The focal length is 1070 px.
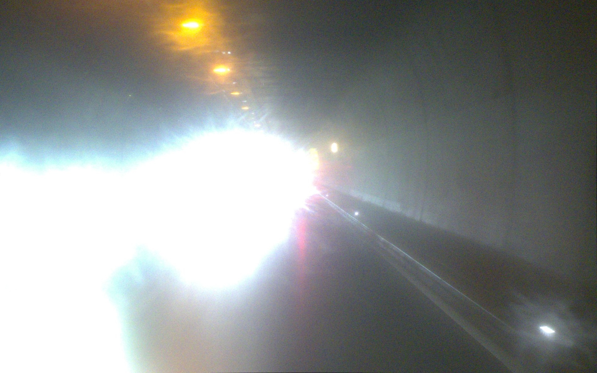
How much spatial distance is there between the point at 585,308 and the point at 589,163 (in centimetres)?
176

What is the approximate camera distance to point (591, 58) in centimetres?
1237

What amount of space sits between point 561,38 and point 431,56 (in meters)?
11.1

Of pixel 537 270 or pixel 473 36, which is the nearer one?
pixel 537 270

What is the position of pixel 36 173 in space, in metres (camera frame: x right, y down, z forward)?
(-3.66, -0.12, 14.99)

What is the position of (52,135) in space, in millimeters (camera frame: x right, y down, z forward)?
(-3428, -658, 14984)

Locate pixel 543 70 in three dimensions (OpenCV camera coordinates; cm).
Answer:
(338, -153, 1461)

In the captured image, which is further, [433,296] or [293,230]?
[293,230]

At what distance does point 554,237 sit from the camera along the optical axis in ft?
43.9

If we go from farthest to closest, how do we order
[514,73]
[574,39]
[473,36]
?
[473,36] → [514,73] → [574,39]

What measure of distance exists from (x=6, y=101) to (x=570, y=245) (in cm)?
1608

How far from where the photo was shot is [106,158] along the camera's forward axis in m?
15.2

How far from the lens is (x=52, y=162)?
15037 millimetres

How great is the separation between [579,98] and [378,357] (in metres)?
5.79

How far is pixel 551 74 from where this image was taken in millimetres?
14400

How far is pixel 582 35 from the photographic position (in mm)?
12475

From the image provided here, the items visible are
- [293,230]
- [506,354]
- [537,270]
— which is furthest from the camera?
[293,230]

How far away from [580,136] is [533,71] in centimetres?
245

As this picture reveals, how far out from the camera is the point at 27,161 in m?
15.0

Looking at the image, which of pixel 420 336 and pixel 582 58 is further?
pixel 582 58

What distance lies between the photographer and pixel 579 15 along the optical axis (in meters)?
12.5

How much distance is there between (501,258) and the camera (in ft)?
52.5

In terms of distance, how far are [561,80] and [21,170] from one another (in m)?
7.46
